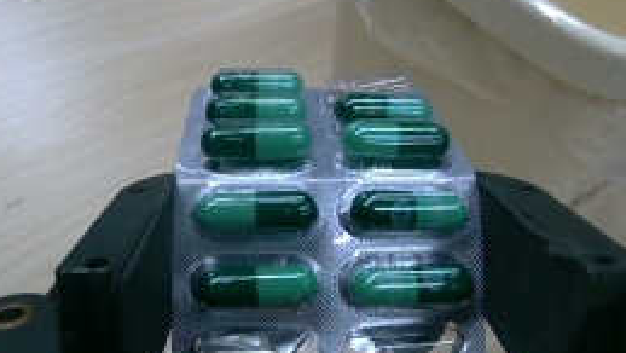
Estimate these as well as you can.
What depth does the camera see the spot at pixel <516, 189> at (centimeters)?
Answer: The depth is 9.6 cm.
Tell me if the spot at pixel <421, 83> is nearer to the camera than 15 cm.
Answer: no
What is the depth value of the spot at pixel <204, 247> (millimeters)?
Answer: Close to 90 mm.
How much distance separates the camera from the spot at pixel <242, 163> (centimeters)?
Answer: 9.9 cm or so.
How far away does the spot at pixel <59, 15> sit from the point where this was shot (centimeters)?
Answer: I'd estimate 38.8 cm.
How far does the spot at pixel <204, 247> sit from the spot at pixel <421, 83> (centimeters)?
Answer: Around 15.9 cm.
